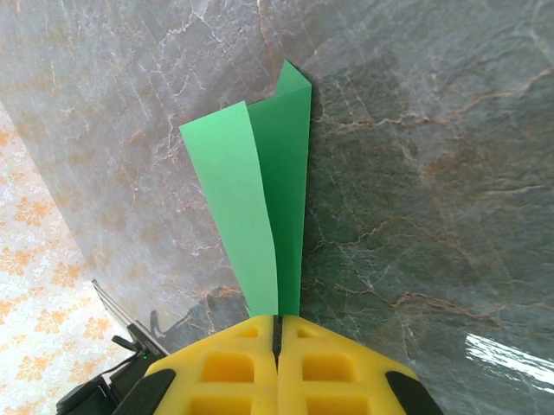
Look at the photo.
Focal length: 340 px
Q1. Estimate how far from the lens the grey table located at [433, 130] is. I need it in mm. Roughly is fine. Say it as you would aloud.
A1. seventy-eight millimetres

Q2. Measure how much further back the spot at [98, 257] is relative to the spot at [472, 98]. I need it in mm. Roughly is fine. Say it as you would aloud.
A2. four hundred thirty-nine millimetres

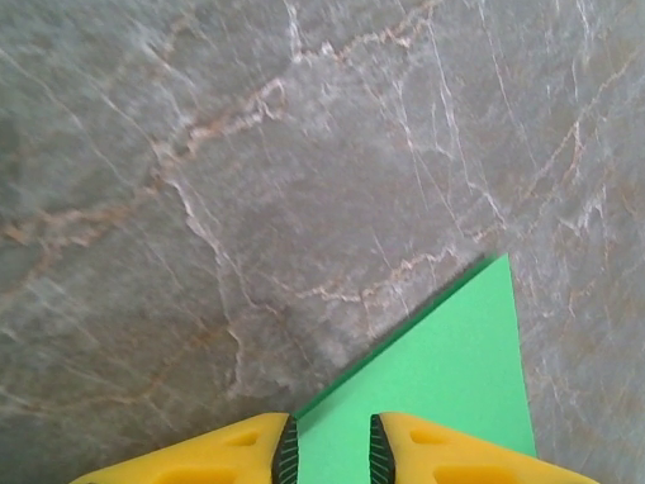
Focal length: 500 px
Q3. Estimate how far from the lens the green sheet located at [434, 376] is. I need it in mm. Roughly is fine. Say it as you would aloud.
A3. one hundred twenty-two millimetres

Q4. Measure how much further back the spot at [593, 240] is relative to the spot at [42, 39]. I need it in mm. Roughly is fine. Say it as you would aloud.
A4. one hundred fourteen millimetres

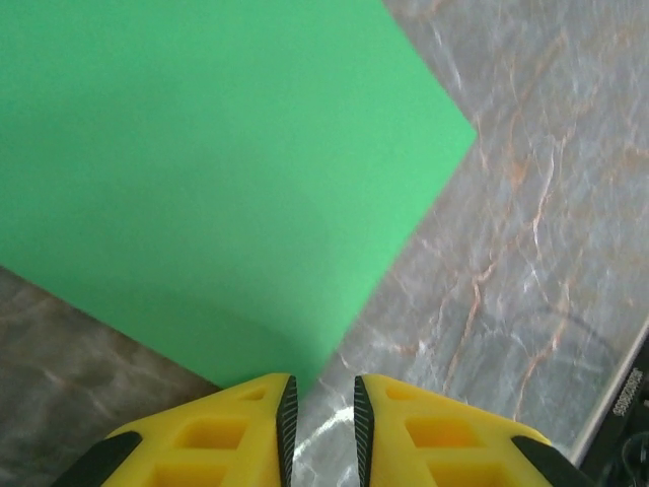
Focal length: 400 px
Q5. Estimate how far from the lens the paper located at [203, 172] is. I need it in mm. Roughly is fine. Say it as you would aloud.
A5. seventy-seven millimetres

